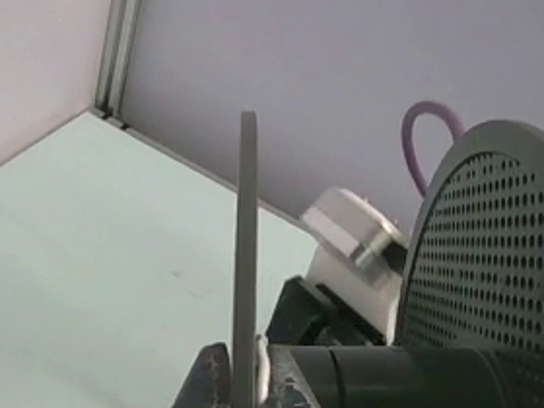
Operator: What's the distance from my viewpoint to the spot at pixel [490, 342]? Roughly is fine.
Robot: Its depth is about 18 centimetres.
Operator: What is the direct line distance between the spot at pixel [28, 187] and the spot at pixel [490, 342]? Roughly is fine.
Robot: It's about 74 centimetres.
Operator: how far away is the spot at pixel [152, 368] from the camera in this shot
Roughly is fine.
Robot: It's roughly 70 centimetres from the lens.
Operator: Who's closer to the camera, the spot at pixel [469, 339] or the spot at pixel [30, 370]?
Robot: Pretty sure it's the spot at pixel [469, 339].
